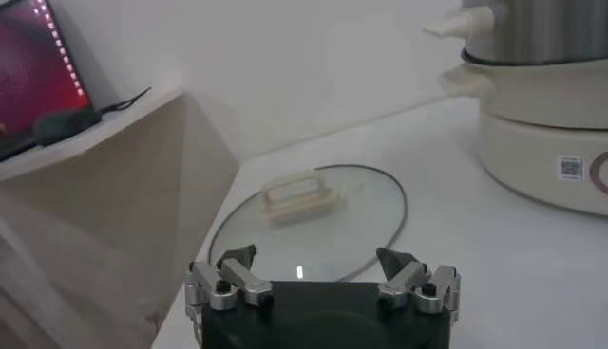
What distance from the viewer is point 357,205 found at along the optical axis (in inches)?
16.62

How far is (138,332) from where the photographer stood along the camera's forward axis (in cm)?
106.8

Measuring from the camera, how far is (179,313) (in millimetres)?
361

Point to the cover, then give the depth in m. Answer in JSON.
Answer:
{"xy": [309, 223], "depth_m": 0.421}

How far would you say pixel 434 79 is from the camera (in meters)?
0.633

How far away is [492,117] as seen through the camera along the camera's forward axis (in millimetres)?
325

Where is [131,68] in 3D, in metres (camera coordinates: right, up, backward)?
(-0.367, 0.226, -0.654)

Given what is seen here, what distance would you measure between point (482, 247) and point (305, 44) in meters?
0.487

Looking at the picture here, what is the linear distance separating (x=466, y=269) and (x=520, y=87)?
0.555 ft

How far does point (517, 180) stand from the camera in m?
0.322

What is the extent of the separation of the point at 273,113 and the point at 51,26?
447 millimetres

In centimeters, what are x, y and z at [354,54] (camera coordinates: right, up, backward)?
(9.8, 24.1, -61.9)

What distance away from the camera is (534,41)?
9.59 inches

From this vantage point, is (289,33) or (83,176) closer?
(289,33)

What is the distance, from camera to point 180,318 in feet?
1.167

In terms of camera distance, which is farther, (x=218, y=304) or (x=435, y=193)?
(x=435, y=193)

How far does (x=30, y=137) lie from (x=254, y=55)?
1.336 feet

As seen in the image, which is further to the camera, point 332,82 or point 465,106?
point 332,82
